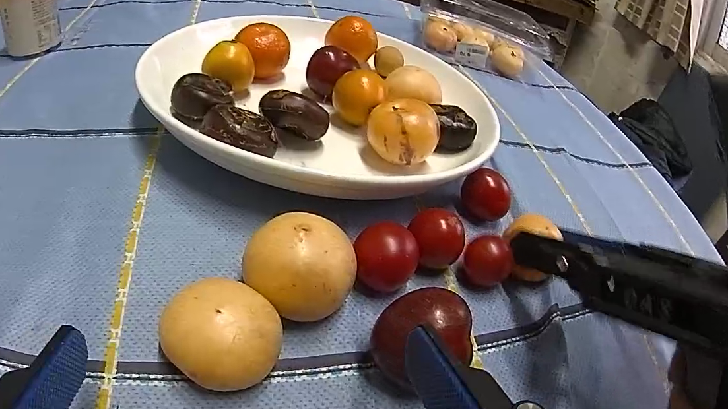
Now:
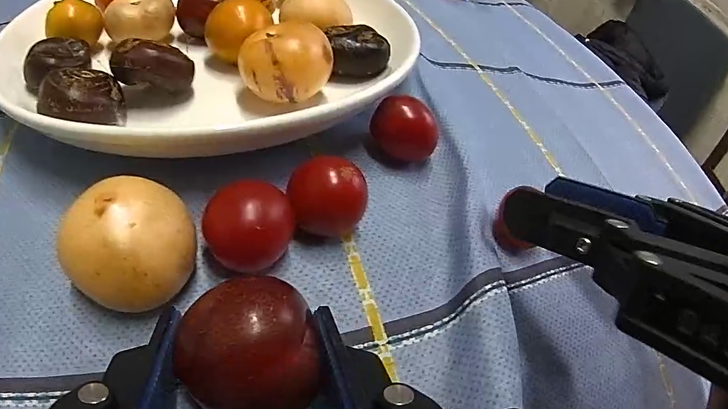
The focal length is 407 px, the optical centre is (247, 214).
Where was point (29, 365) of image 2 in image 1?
hidden
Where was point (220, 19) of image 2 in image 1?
[348, 85]
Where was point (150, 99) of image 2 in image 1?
[289, 144]
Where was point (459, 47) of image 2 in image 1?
[517, 126]
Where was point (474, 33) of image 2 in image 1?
[530, 115]
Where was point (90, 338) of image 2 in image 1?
hidden
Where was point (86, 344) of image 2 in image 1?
hidden
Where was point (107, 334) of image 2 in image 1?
hidden
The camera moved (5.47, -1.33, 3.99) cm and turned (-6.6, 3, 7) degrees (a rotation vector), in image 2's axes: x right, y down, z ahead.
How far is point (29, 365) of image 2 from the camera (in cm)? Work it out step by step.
Same point in image 1: hidden, so can't triangulate
Depth ~ 11.9 cm
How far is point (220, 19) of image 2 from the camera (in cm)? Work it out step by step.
Same point in image 1: (348, 85)
Lens distortion: too large to triangulate
Depth ~ 19.4 cm
